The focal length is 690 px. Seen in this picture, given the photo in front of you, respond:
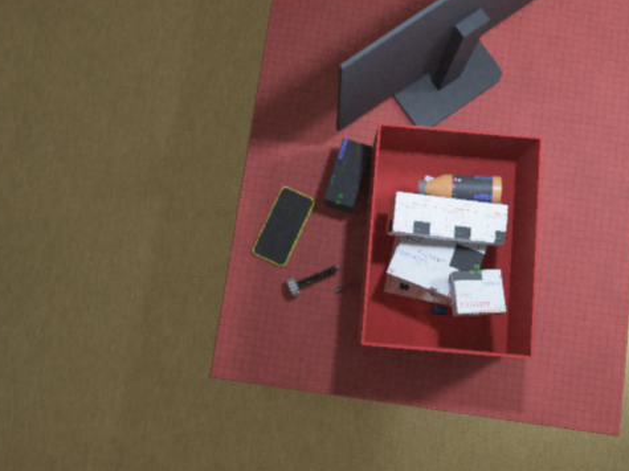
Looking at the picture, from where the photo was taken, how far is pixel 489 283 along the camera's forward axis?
1.232 metres

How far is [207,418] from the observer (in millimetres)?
1990

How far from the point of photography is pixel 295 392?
1.995m

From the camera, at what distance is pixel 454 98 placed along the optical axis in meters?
1.426

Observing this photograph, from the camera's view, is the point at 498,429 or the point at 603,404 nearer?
the point at 603,404

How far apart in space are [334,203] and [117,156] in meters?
0.994

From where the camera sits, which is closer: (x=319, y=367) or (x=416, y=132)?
(x=416, y=132)

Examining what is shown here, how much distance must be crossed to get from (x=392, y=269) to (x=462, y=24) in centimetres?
44.6

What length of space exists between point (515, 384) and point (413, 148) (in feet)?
1.674

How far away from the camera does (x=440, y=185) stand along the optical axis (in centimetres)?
130.0

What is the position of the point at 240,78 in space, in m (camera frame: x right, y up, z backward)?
(-0.224, 0.477, -2.122)

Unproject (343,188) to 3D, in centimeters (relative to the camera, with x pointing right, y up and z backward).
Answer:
(5.7, 9.1, -133.6)

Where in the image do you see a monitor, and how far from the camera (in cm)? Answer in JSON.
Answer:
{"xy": [458, 31], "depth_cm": 116.5}

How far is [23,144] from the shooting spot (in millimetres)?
2107

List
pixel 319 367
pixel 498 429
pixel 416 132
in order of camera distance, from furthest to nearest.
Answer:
pixel 498 429 → pixel 319 367 → pixel 416 132

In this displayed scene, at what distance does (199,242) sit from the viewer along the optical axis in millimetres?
2057

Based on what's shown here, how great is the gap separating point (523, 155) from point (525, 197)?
0.093 m

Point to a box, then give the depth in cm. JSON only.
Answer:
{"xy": [446, 218], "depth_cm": 125.2}

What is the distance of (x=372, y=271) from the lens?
1389 millimetres
